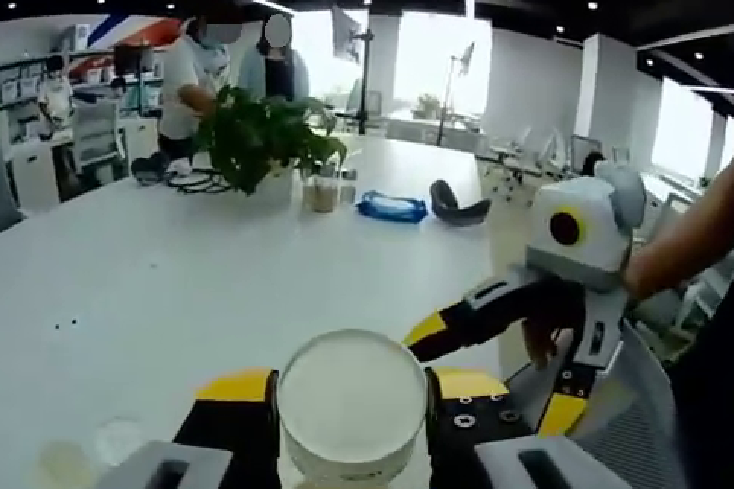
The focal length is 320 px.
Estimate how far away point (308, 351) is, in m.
0.108
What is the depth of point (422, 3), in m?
4.570
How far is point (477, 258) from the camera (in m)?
0.657
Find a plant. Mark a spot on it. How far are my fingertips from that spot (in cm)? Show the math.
Where the fingertips would meet: pixel (341, 342), depth ≈ 12.4 cm
Plant: pixel (261, 136), depth ≈ 67.8 cm
Ahead = object depth - fingertip depth = 67.8 - 12.4 = 55.4 cm
Right of the fingertips ≈ -18.8 cm
Down from the fingertips ≈ -23.1 cm
Total distance = √(ahead² + right² + down²) = √(55.4² + (-18.8)² + (-23.1)²) = 62.9 cm
